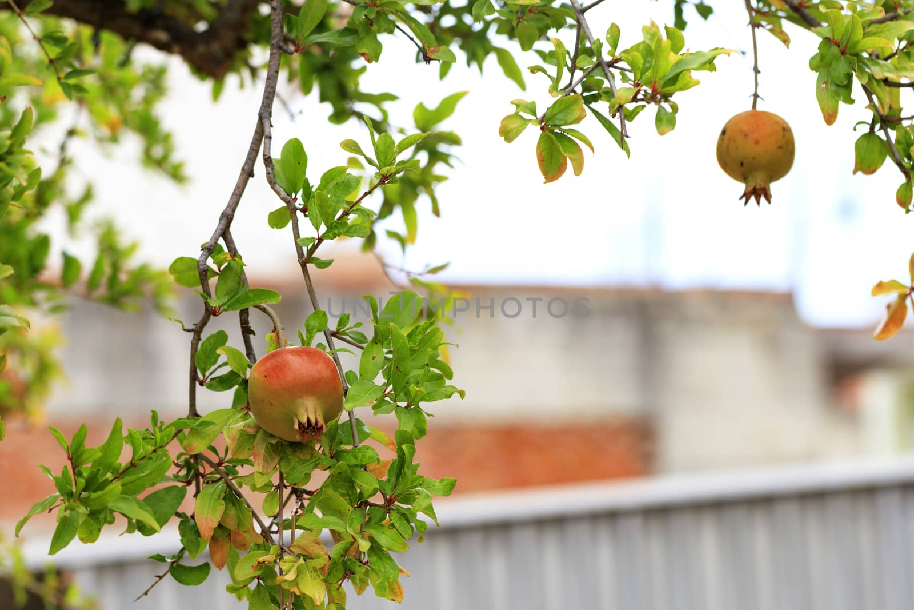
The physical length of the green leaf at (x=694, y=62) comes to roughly 6cm.
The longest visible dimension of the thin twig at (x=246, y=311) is 10cm.
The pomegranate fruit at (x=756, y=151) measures 7cm across.
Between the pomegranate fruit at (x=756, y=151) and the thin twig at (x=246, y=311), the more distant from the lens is the pomegranate fruit.
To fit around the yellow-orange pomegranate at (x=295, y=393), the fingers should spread 7cm.
